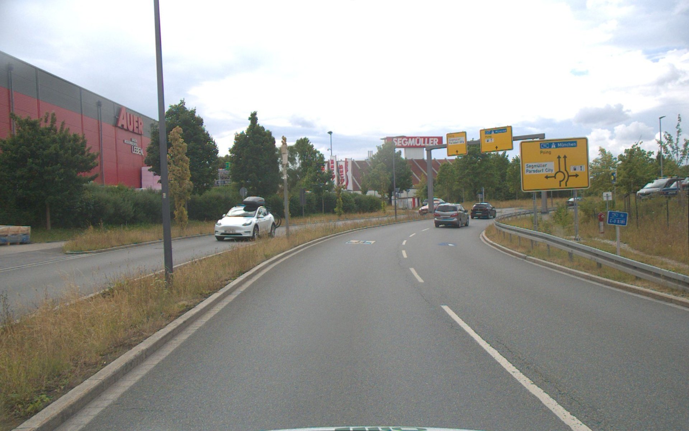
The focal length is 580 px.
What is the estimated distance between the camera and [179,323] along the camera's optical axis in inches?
281

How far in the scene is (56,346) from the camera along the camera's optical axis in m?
5.25

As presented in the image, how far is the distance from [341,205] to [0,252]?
36.8m

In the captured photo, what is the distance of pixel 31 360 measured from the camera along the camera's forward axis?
503 cm

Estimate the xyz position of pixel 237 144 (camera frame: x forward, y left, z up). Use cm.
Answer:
(5685, 1107, 631)

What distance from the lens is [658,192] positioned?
3738cm

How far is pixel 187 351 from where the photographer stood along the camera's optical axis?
6.15m

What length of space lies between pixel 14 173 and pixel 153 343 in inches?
1154

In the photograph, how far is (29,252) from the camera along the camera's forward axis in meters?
21.9

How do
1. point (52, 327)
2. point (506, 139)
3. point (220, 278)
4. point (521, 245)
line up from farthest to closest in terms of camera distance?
point (506, 139)
point (521, 245)
point (220, 278)
point (52, 327)

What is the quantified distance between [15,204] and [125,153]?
28872 millimetres

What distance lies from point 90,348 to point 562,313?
6538 mm

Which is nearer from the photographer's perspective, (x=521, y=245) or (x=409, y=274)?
(x=409, y=274)

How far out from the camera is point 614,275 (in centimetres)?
1290

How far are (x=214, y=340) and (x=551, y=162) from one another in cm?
1938

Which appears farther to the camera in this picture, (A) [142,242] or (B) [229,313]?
(A) [142,242]

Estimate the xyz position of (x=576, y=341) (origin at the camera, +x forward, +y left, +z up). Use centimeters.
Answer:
(695, -271, -148)

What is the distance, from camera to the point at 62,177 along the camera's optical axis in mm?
31143

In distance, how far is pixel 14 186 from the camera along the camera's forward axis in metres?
30.3

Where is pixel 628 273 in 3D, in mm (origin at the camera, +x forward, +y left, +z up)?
(12965, -6227, -1315)

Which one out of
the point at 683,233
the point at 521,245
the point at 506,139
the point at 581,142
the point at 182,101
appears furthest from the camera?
the point at 506,139

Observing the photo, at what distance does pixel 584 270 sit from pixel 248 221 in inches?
679

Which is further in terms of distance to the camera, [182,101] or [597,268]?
[182,101]
